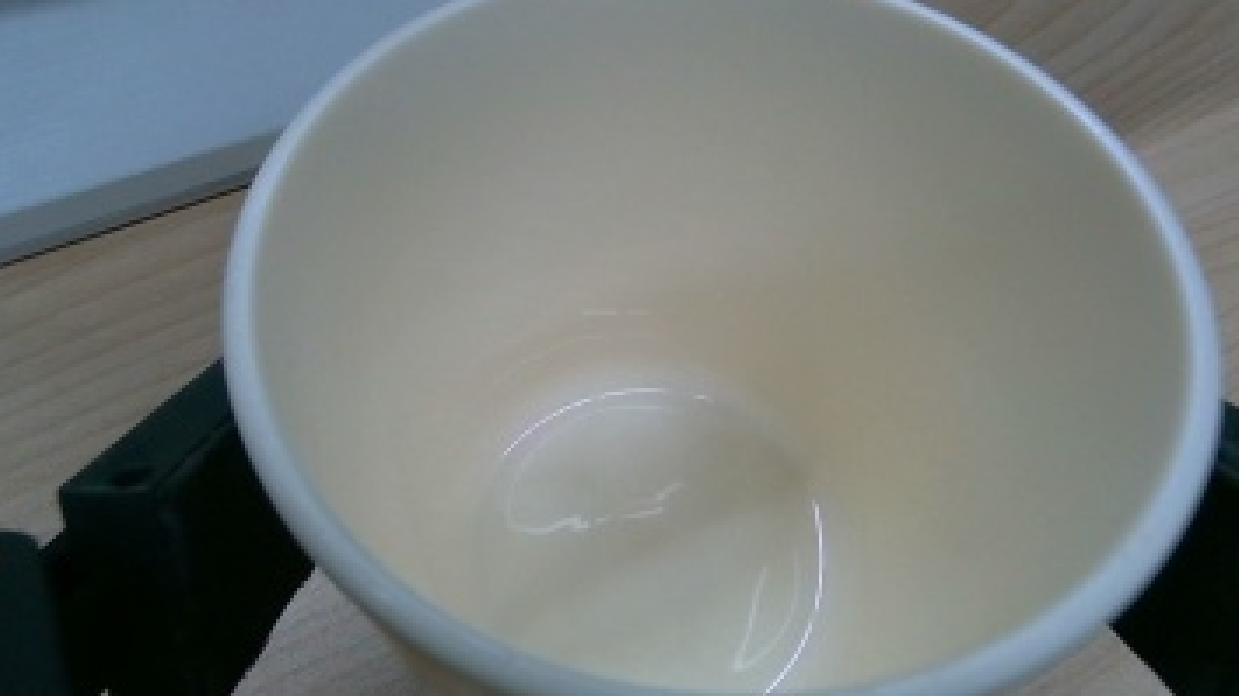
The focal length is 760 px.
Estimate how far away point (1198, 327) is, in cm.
6.5
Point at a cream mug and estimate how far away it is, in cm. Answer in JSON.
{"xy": [722, 354], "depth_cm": 12.8}
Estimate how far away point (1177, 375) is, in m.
0.064
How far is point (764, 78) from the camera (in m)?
0.094
